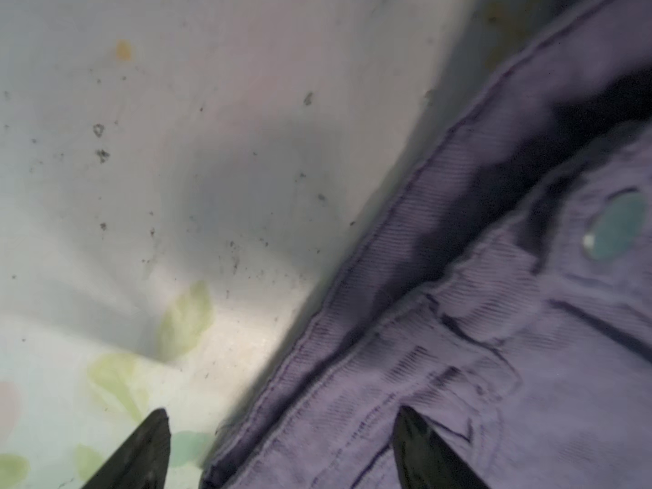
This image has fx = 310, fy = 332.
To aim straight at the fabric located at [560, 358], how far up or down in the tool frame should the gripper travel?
up 0.1 inches

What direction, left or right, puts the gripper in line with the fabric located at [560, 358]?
right

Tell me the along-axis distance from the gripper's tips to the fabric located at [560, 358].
0.8 inches

